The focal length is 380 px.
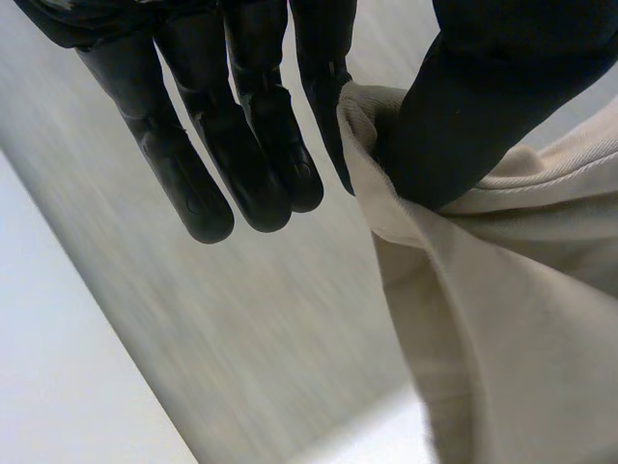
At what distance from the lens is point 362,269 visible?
2.138 ft

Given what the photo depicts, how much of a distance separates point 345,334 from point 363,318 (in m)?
0.042

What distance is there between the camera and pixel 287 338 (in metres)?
0.648

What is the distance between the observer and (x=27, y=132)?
67.2 cm

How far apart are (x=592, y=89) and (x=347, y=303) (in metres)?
0.565

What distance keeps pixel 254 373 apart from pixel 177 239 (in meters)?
0.268

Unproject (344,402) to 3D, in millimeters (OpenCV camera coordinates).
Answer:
(58, 282, 637)

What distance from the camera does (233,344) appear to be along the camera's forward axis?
651 mm

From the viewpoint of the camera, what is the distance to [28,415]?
44.0 cm

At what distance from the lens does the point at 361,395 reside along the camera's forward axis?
0.637 m

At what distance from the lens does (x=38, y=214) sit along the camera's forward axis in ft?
2.108

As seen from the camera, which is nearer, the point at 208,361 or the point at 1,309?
the point at 1,309

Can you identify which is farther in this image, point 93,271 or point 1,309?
point 93,271

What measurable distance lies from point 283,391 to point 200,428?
156 mm

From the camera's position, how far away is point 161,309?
0.658 m

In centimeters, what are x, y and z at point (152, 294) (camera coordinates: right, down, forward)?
(-27.6, 10.3, 66.0)

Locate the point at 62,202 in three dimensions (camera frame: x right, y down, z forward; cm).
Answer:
(-44.1, -5.8, 67.0)

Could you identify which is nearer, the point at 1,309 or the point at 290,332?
the point at 1,309

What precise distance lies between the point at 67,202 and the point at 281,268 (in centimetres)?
40.1

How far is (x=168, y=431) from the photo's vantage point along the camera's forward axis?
615 millimetres

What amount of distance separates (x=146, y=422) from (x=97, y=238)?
322 millimetres
